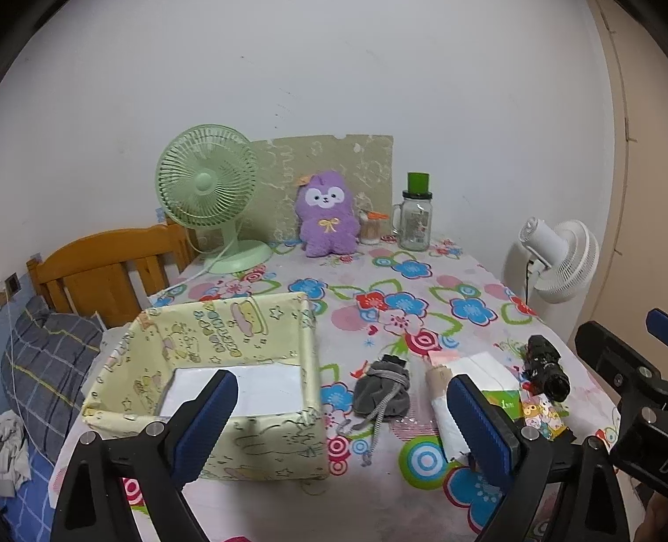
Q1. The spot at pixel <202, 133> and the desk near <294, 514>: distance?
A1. 57.1 cm.

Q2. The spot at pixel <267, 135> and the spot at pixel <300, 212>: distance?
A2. 23.3 cm.

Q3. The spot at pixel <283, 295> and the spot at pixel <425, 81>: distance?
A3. 70.5 cm.

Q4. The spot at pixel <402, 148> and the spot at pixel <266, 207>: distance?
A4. 40.0 cm.

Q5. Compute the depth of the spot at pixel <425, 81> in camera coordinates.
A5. 58.4 cm.

